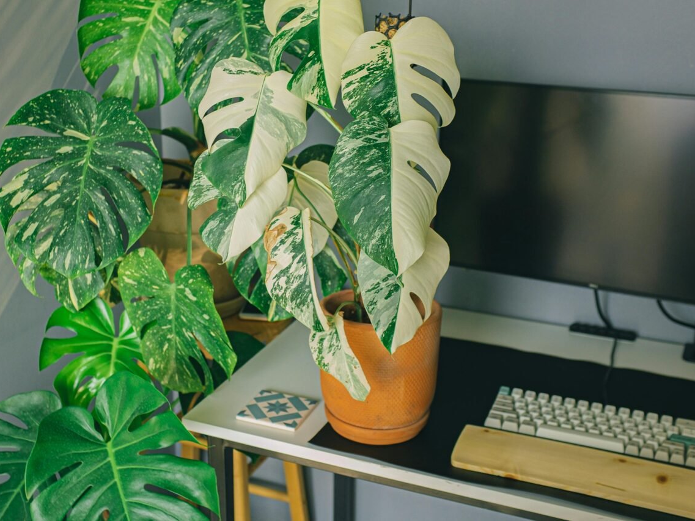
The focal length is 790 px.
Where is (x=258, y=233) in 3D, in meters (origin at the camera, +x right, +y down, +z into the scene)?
(-0.13, -0.04, 1.12)

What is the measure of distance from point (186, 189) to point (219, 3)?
0.43 m

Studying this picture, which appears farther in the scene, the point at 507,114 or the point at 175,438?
the point at 507,114

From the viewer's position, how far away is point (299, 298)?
107cm

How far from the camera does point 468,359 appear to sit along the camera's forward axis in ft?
4.85

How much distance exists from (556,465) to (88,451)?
69 centimetres

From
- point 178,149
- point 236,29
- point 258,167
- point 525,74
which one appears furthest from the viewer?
point 178,149

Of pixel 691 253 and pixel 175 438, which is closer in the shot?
pixel 175 438

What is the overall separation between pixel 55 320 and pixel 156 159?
0.39 meters

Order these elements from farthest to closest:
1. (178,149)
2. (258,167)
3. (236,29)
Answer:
(178,149) > (236,29) > (258,167)

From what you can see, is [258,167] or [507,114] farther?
[507,114]

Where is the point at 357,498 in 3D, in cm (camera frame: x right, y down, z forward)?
(3, 58, 193)

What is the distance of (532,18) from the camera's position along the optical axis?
1524mm

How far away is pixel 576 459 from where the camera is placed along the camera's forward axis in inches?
45.9

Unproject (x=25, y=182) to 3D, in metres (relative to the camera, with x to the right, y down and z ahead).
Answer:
(-0.49, -0.12, 1.20)

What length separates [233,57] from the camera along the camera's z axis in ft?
4.09

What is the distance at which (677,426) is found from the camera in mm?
1236

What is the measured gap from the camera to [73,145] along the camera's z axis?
1251mm

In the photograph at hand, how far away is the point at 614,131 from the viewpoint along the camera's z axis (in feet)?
4.45

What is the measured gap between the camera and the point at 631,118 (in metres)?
1.34

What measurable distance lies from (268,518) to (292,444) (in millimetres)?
945

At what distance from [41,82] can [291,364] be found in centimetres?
71

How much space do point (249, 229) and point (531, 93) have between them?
0.60 metres
